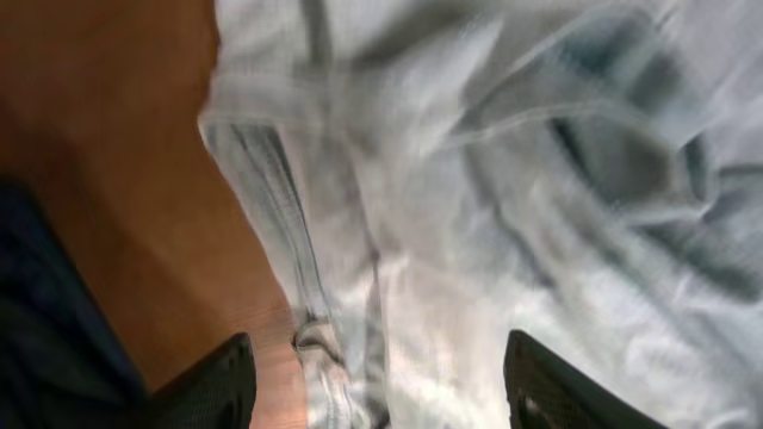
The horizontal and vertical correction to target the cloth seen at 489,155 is 35 mm right and 35 mm up.
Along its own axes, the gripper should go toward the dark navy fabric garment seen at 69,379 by 141 mm left and 71 mm down.
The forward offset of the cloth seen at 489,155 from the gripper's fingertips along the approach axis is 49 mm.
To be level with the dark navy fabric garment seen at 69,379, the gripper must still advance 52 mm.
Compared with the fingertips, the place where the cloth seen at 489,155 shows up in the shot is higher.
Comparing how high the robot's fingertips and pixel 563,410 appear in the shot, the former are higher.
